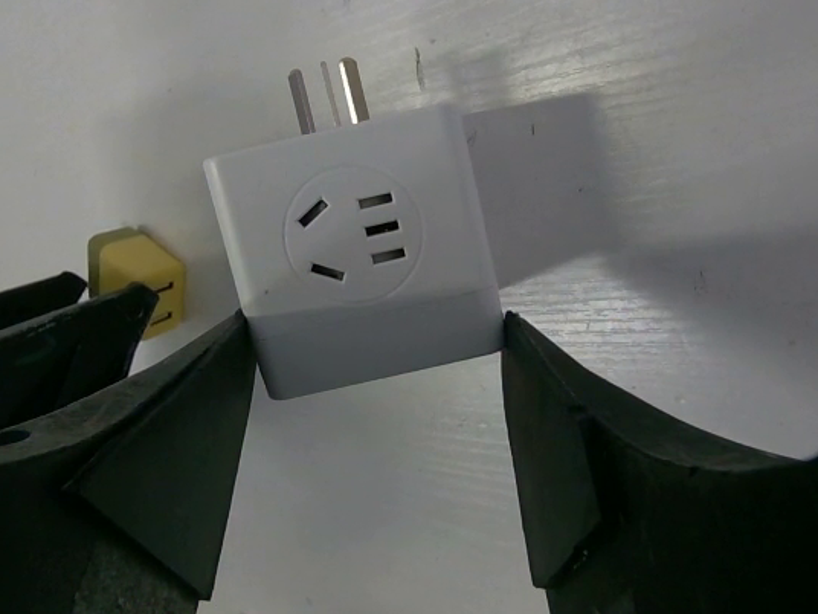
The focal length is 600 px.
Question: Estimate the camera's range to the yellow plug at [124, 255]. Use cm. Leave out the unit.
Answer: 28.3

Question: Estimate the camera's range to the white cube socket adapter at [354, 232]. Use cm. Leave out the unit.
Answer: 13.0

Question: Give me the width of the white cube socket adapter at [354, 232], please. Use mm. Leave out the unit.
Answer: 56

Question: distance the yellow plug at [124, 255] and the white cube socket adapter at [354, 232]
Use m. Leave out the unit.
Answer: 0.195

